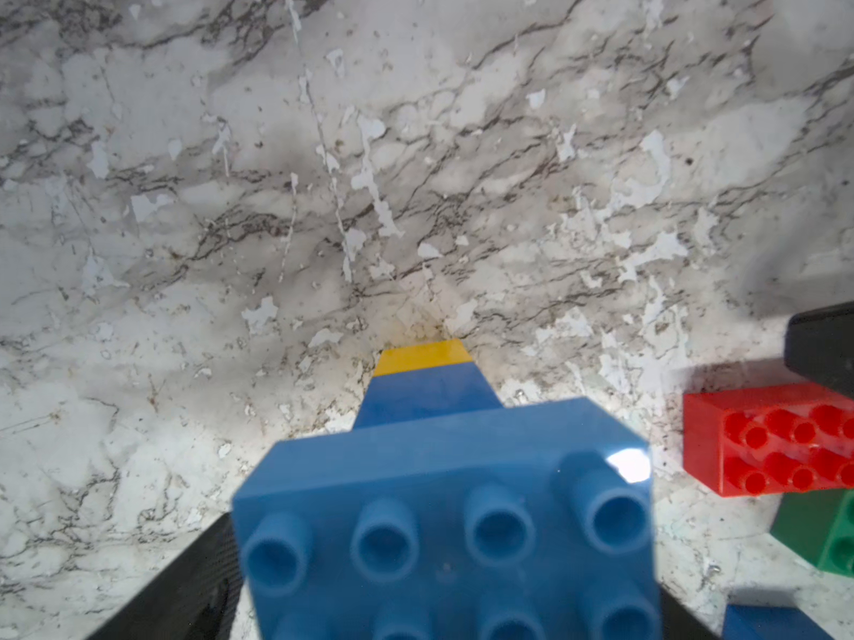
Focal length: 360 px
Query: If the camera panned right, would the green brick located at (819,533)'s distance from the centre of the view grow? Return JSON.
Result: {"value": "no"}
Query: Holding the gripper still, which way must the short blue brick located at (766,616) be shifted, left or right as the camera sees it, to end up at the gripper? Return JSON.
Result: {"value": "left"}
Query: If the camera image were mistakenly flipped horizontally, would the short blue brick located at (766,616) appear to the right or left of the gripper? Return JSON.
Result: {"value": "left"}
